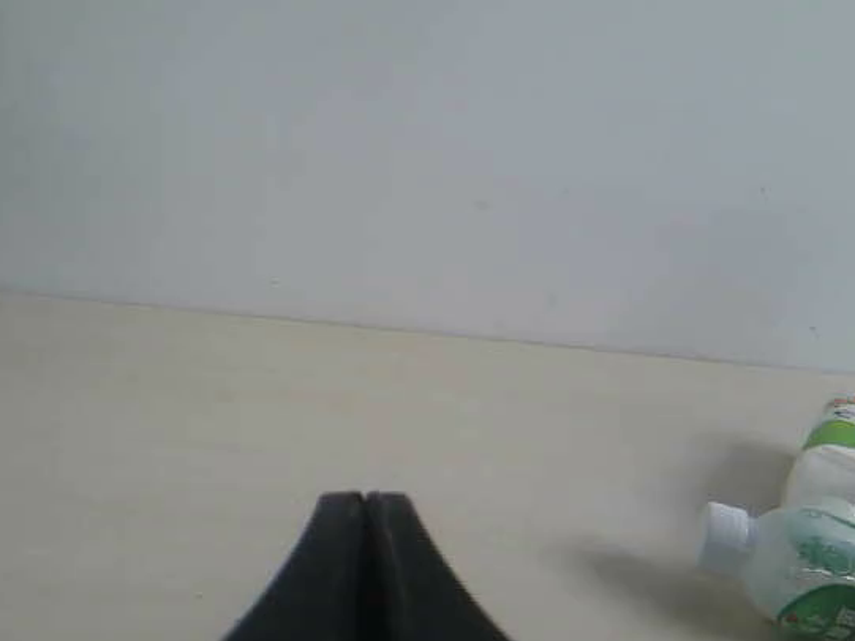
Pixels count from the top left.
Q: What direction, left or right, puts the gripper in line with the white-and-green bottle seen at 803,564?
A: right
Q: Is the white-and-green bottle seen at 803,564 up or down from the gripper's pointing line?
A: down
